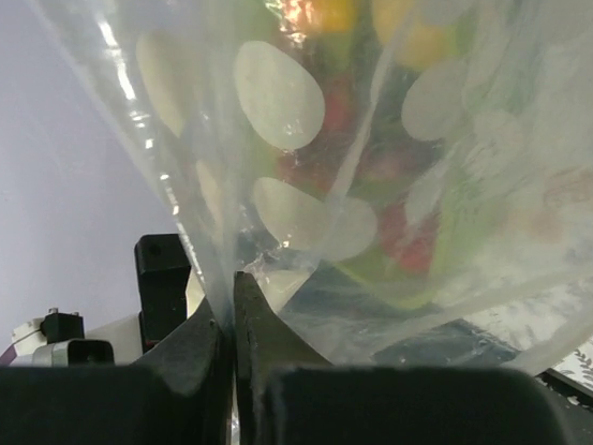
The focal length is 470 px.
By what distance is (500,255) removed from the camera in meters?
0.364

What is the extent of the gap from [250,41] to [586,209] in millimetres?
241

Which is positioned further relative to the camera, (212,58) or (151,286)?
(212,58)

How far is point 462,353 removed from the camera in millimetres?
417

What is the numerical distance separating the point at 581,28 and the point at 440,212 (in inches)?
5.43

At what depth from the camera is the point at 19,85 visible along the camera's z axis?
656 millimetres

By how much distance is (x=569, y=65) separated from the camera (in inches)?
11.65

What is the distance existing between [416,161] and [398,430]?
0.319 m

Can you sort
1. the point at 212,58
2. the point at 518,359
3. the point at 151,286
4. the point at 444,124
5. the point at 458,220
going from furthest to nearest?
the point at 518,359
the point at 458,220
the point at 444,124
the point at 212,58
the point at 151,286

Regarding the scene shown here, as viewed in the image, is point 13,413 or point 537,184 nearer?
point 13,413

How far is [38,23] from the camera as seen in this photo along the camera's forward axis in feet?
2.122

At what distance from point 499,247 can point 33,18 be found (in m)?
0.689

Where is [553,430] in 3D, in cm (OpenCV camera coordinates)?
(1.7, 1.4, 3.2)

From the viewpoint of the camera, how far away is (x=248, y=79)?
0.300 metres

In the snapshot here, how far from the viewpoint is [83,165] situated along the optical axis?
73.1cm

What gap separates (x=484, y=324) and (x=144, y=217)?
0.588 m

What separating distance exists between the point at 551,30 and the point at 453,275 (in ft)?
0.577

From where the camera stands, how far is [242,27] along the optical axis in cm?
29.4

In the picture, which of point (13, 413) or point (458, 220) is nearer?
point (13, 413)

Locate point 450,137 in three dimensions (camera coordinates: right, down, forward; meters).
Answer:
(0.105, -0.058, 0.333)

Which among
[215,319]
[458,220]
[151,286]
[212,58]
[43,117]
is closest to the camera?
[215,319]

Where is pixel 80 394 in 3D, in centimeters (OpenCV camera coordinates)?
(-1.5, 1.2, 3.0)

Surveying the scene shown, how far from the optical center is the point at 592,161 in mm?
306
